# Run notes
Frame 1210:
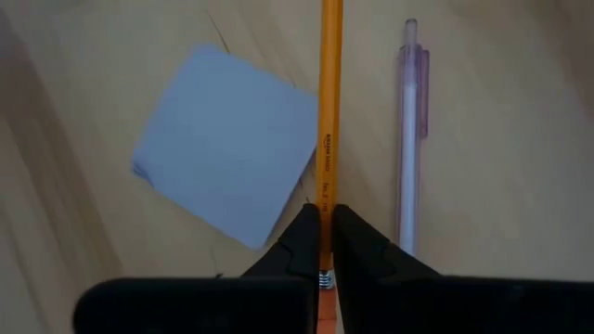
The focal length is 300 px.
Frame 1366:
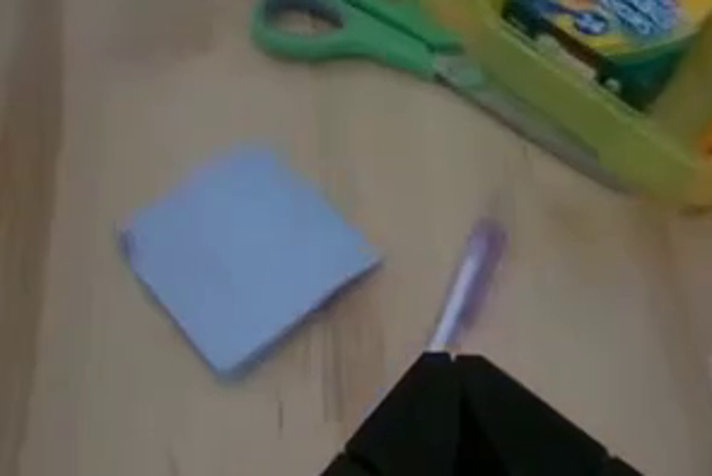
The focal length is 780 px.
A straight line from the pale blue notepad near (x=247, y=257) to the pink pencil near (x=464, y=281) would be 0.084 meters long.
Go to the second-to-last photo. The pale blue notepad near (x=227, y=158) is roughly 0.078 meters across.
